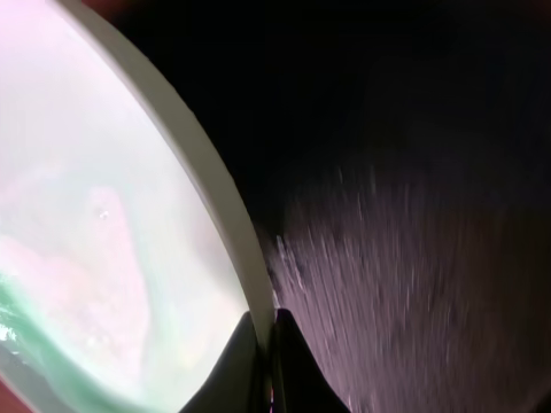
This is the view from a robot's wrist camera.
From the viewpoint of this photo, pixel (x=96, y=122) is 94 mm away.
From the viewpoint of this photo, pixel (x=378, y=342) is 232 mm away.
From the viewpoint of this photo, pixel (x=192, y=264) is 100 mm away.
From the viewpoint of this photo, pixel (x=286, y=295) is 241 mm away.
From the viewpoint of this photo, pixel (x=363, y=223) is 225 mm away.
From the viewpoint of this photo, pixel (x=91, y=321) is 126 mm away.
